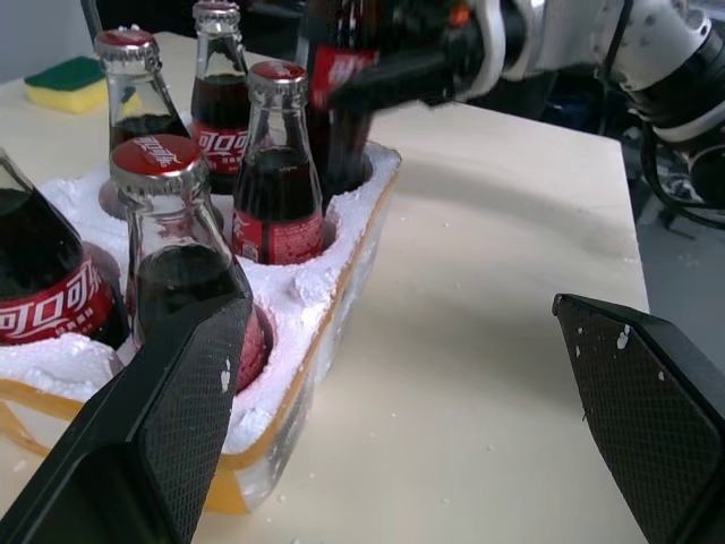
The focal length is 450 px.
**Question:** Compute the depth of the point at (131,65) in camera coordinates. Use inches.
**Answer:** 8.3 inches.

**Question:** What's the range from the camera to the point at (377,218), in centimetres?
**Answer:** 30.3 centimetres.

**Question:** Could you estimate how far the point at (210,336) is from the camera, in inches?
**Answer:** 3.1 inches.

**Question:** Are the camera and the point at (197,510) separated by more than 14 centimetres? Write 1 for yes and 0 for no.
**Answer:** 0

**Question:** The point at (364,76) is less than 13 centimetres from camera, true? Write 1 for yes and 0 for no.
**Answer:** 0

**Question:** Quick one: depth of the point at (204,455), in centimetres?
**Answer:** 7.4 centimetres.

